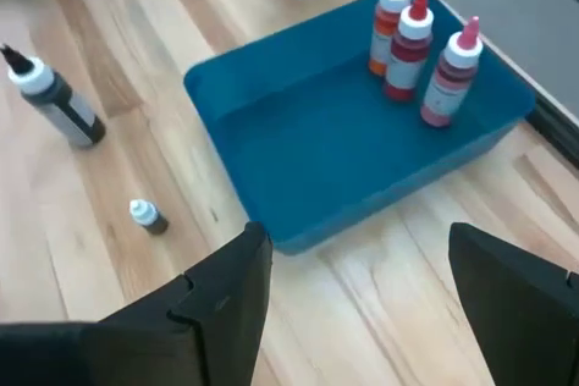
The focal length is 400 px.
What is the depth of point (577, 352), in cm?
6.0
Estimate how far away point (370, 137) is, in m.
0.392
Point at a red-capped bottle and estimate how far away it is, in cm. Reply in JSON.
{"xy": [411, 45], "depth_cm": 33.8}
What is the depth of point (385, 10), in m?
0.352
